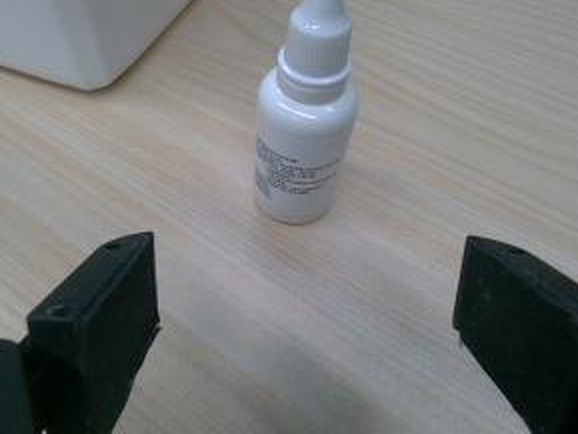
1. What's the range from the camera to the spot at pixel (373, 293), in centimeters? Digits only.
15.5
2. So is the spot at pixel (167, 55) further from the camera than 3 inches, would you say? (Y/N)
Y
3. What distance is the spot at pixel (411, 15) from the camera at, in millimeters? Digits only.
257
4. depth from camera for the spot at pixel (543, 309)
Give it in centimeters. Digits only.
7.5
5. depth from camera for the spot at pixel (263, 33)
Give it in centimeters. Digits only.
23.4
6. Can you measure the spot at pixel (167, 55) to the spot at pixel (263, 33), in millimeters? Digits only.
53
